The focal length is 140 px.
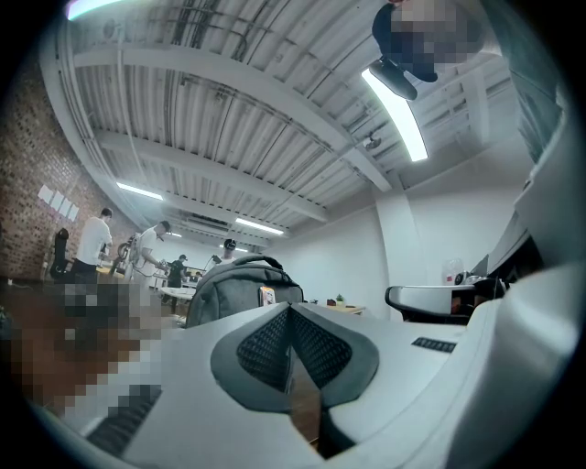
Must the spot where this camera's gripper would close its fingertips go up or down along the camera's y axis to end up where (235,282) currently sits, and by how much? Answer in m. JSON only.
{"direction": "down", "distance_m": 0.066}

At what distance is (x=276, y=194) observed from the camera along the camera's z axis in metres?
2.66

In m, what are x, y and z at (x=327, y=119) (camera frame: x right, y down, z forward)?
(0.412, -1.223, 1.230)

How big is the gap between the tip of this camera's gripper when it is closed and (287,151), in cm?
225.5

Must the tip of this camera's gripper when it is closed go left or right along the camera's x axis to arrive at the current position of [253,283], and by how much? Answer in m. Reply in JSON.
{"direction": "left", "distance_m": 0.100}

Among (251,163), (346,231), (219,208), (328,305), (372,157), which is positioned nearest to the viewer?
(372,157)

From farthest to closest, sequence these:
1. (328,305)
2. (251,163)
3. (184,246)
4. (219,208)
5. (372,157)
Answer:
(184,246) > (219,208) > (328,305) > (251,163) > (372,157)

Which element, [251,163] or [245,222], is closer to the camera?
[251,163]

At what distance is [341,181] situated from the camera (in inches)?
98.93

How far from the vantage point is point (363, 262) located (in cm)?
242.4

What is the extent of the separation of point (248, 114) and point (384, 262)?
3.05 m

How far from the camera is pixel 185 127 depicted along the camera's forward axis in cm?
145.2

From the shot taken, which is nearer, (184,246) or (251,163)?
(251,163)

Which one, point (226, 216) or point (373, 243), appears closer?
point (373, 243)

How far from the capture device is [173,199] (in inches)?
116.72

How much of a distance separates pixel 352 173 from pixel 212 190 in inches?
117.93

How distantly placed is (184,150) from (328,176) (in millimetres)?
2613

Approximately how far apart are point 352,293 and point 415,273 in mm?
1255

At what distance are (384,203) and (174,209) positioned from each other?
216.40 inches

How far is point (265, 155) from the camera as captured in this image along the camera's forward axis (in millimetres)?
2028

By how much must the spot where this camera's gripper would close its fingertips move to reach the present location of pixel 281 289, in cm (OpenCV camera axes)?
(-3.0, 10.9, 25.9)

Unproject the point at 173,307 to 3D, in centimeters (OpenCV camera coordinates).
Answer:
(-203.4, 132.7, 182.5)

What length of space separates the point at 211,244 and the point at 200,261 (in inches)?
29.59

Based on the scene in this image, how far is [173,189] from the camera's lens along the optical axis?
280.1 centimetres

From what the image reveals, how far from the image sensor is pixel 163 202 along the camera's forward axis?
9.393ft

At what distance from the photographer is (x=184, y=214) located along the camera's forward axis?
3817 millimetres

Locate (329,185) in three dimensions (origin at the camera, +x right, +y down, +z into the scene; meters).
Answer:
(0.801, -0.938, 2.647)
